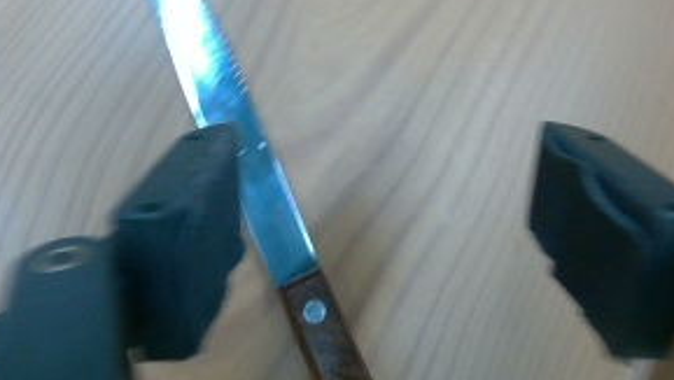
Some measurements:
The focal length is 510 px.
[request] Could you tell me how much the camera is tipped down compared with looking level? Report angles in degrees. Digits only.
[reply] 79
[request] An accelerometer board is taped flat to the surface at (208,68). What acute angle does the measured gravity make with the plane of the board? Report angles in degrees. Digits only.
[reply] 88
